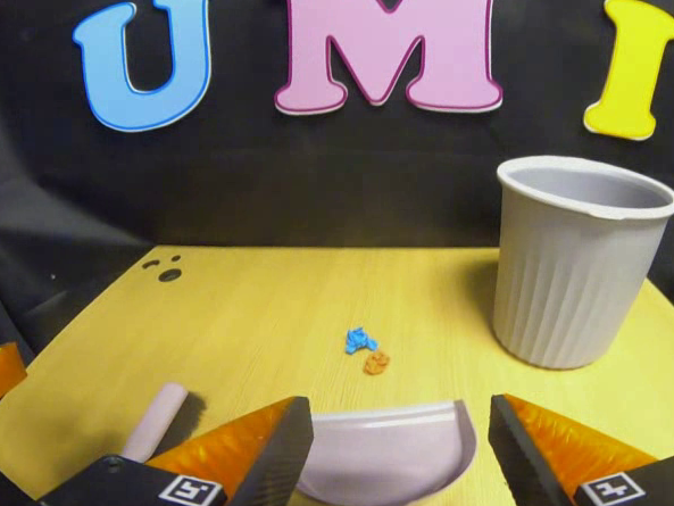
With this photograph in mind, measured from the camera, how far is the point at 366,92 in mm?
530

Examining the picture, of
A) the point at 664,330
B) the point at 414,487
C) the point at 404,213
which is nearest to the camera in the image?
the point at 414,487

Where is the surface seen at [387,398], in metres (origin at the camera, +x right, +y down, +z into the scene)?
(0.054, 0.199, 0.405)

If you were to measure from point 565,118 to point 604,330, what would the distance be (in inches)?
16.24

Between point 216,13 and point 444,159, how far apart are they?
1.663 ft

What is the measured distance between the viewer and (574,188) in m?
0.445

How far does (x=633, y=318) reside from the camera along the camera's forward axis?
441 mm

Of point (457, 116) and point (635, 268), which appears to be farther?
point (457, 116)

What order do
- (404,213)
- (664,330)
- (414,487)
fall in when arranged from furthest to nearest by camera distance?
(404,213) → (664,330) → (414,487)

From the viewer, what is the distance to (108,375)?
44.6 cm

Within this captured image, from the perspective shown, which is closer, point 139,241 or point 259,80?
point 259,80

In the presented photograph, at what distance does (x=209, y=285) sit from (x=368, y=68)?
517 mm

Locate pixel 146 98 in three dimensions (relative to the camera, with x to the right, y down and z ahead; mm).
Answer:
(-368, -312, 551)

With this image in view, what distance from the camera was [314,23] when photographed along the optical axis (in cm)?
46.7

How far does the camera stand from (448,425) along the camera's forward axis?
34.7 cm

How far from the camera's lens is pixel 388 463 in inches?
12.32

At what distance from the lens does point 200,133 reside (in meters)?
0.614

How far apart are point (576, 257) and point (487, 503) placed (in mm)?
294

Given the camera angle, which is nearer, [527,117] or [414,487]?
[414,487]

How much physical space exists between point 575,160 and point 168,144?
2.352 feet

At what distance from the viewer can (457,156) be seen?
579 millimetres

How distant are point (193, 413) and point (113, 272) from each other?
0.567 metres

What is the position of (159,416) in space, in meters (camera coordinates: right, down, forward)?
(-0.211, 0.208, 0.342)
